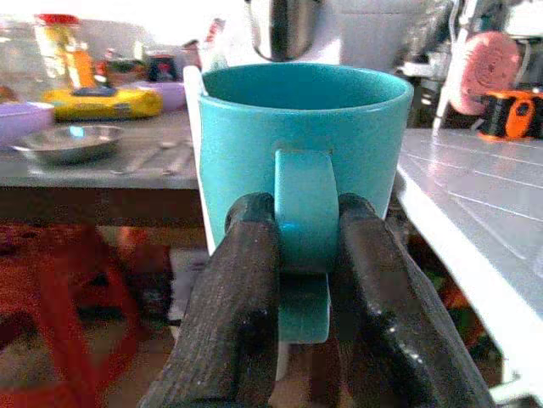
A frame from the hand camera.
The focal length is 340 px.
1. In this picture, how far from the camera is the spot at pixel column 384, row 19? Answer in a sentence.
The camera depth at the spot at pixel column 384, row 19 is 91.6 centimeters.
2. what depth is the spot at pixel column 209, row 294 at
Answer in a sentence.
Measured from the camera, the spot at pixel column 209, row 294 is 6.1 centimeters away.
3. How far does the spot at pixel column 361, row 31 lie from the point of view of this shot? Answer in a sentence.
By my estimate, the spot at pixel column 361, row 31 is 93.3 centimeters from the camera.
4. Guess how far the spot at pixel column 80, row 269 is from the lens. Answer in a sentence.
From the viewpoint of this photo, the spot at pixel column 80, row 269 is 81.7 centimeters away.
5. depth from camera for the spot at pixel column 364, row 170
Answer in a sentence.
Relative to the camera, the spot at pixel column 364, row 170 sits at a depth of 10.8 centimeters.
